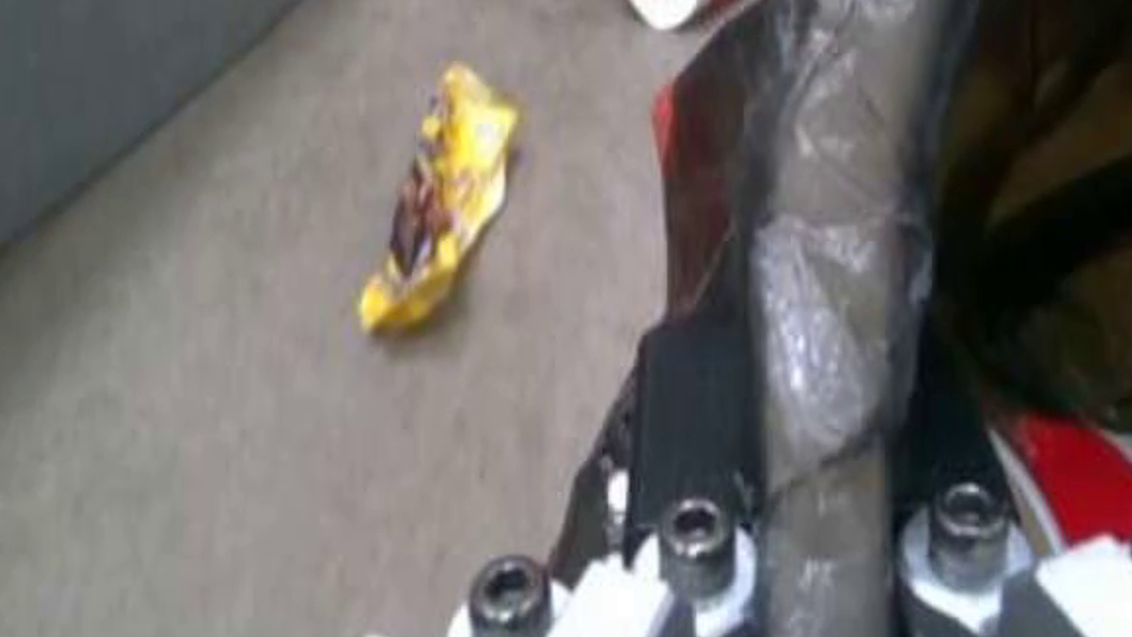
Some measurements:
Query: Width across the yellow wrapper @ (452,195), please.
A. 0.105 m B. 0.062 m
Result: B
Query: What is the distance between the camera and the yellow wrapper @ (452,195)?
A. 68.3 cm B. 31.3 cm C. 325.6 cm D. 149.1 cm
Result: A
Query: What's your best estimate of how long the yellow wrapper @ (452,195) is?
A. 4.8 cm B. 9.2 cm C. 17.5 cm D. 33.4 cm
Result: C
